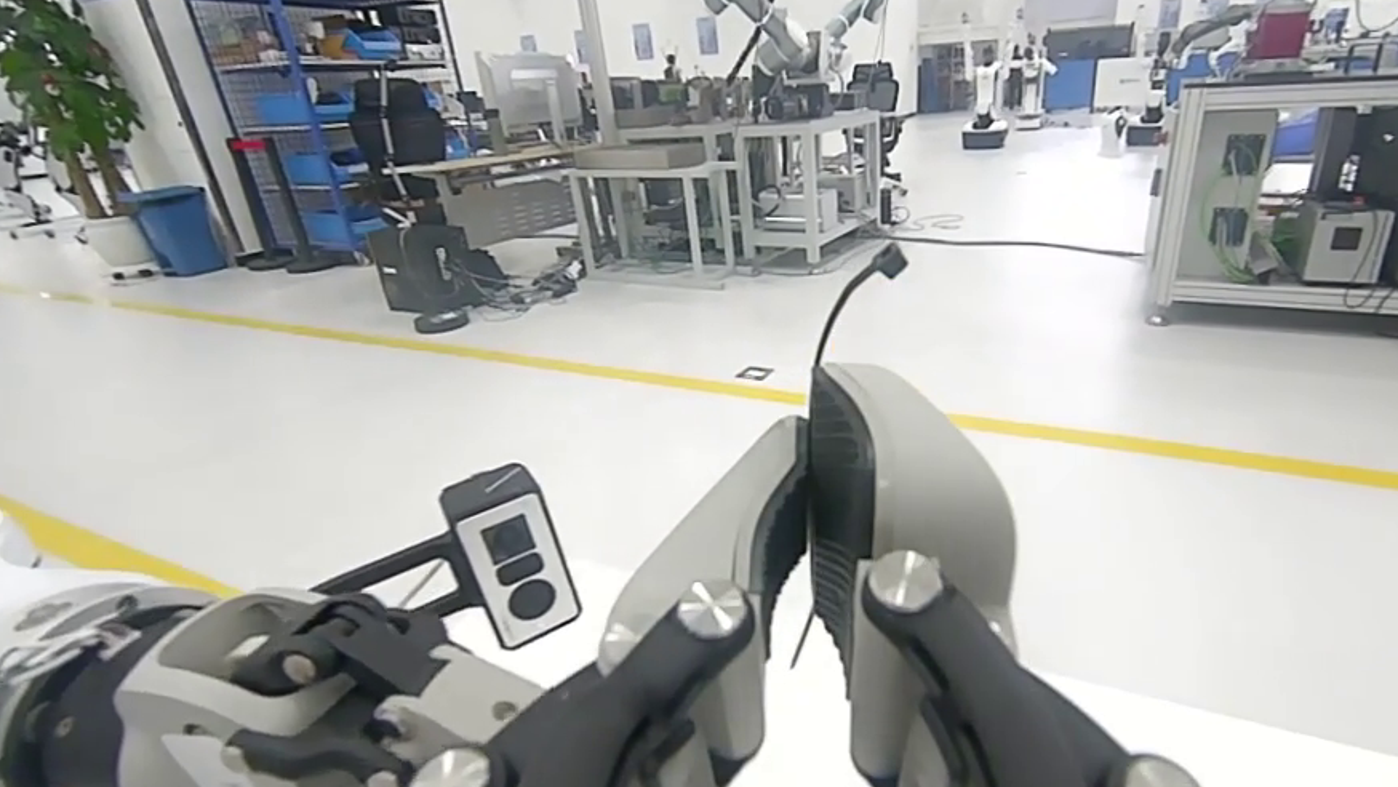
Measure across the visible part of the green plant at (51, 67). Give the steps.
Physical span ≈ 55.8 cm
Opposite edges: (11, 95), (97, 36)
Span in the image = √((97 − 11)² + (95 − 36)²) = 104 px
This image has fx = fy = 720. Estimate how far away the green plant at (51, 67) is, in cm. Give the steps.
Distance from the camera = focal length × physical span / span in the image = 720 × 55.8 / 104 = 386.3 cm
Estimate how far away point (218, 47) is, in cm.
418.7
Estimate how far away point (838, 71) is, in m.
4.22
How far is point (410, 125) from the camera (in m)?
4.19
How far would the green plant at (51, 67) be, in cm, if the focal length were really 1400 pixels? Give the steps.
Distance from the camera = focal length × physical span / span in the image = 1400 × 55.8 / 104 = 751.2 cm
